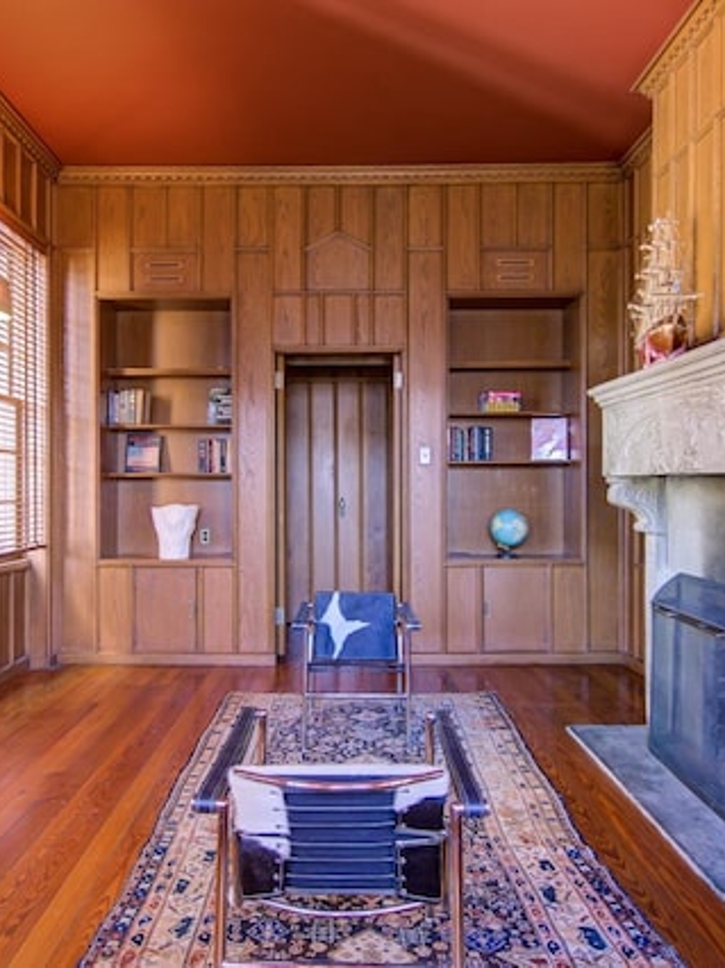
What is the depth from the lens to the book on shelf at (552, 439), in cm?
542.2
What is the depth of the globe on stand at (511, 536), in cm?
538.7
